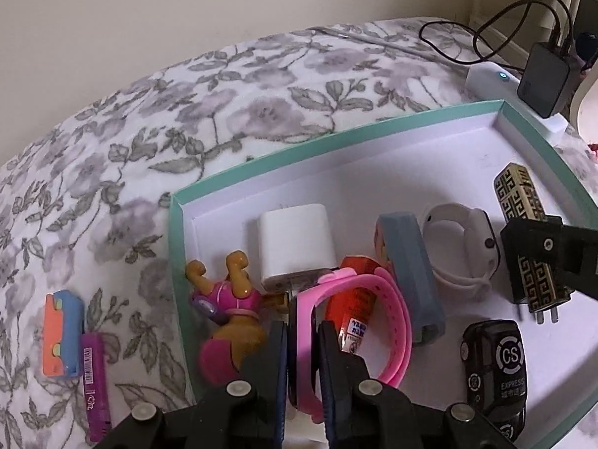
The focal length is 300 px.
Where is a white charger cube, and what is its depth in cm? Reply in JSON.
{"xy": [295, 241], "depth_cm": 16.5}
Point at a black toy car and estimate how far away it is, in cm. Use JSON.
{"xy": [496, 368], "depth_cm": 11.6}
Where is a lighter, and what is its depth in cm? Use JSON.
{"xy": [525, 209], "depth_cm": 12.3}
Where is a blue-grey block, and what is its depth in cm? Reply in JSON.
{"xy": [409, 269], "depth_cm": 13.6}
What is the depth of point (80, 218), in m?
0.243
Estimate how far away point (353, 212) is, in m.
0.199
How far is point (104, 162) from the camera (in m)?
0.278
